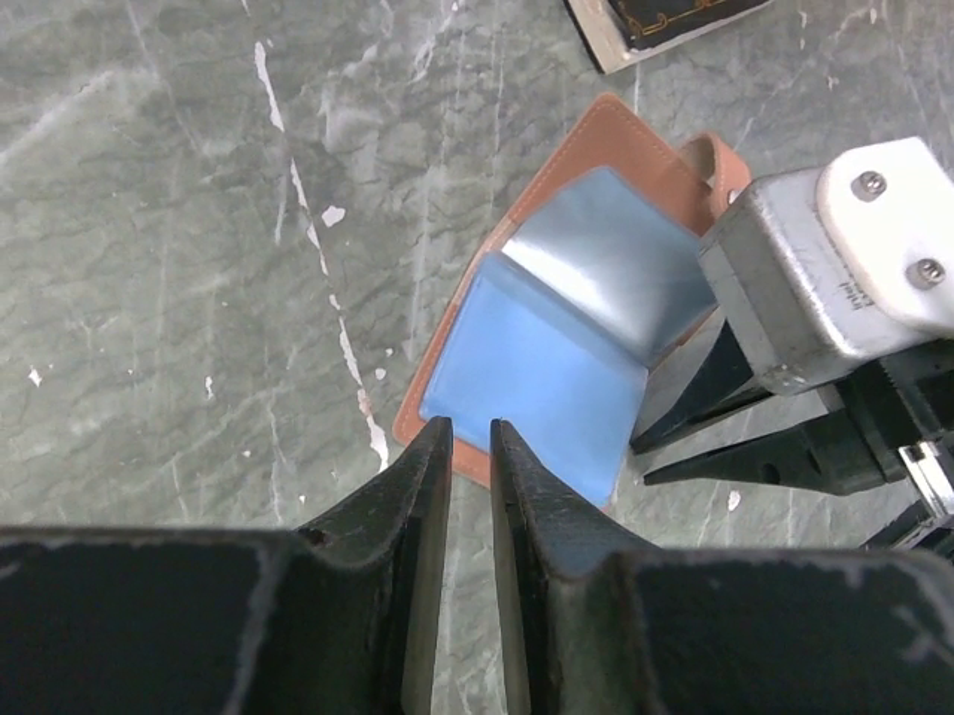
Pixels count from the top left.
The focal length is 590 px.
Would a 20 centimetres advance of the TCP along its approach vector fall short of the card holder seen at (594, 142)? No.
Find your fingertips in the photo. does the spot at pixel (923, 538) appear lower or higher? Lower.
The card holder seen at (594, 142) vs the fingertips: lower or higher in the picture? Higher.
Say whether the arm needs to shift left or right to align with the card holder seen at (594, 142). Right.
